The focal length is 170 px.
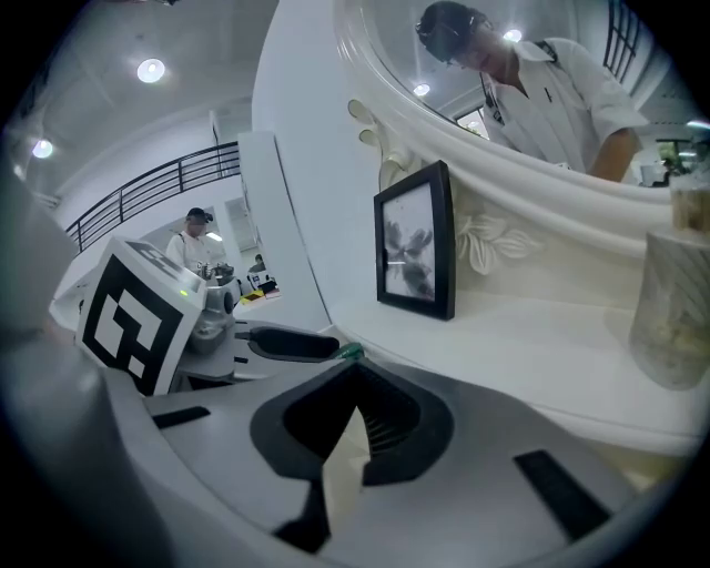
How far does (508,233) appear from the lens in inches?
4.97

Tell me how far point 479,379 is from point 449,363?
0.025m

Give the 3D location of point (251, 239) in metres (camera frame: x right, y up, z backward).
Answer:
(-2.085, 0.757, -2.927)

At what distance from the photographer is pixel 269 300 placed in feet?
3.512

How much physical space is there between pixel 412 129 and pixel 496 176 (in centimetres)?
11.2

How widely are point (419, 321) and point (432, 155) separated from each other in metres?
0.179

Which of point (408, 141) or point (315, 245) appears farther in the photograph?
point (315, 245)

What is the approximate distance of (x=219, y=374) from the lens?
65 millimetres

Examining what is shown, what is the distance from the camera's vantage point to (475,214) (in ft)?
0.491

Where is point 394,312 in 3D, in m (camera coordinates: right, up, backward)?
(0.046, -0.043, -0.202)

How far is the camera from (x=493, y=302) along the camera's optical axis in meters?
0.149

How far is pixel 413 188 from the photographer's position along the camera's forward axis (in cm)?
16.9

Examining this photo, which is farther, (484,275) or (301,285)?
(301,285)

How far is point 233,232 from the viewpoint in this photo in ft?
8.961

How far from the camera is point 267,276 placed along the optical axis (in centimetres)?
182.7

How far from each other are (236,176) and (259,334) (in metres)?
3.921

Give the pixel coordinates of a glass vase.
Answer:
(676, 293)

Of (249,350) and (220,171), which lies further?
(220,171)
